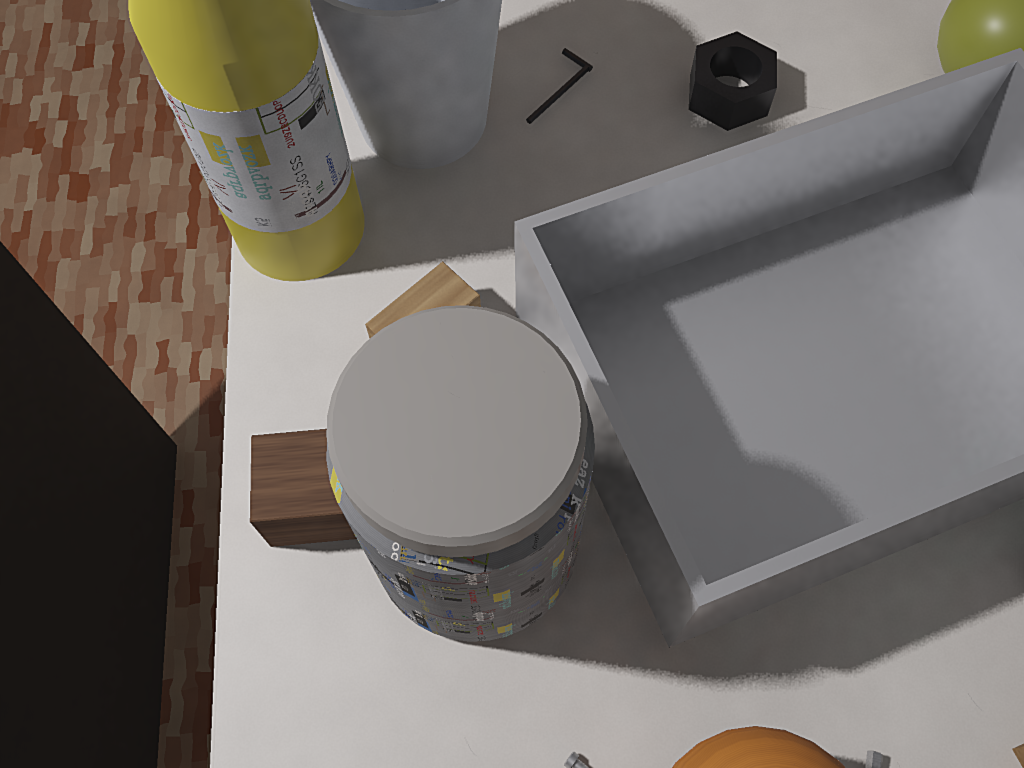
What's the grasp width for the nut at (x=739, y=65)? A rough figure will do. 4 cm
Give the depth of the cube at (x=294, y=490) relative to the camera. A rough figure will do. 37 cm
